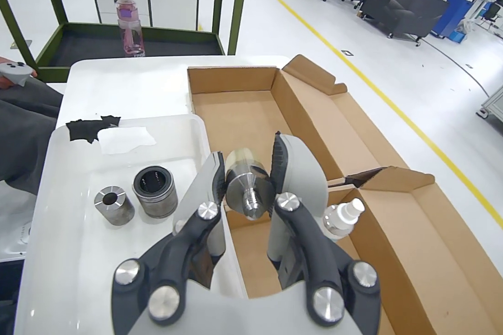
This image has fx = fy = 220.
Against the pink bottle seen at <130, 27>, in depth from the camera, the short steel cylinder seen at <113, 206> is closer.
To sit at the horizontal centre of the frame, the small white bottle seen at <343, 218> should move left.
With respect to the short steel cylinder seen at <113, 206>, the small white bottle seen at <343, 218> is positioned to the right in the frame.
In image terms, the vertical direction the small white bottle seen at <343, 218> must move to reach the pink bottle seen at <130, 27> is up.
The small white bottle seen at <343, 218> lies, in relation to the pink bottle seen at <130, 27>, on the right side of it in the image.
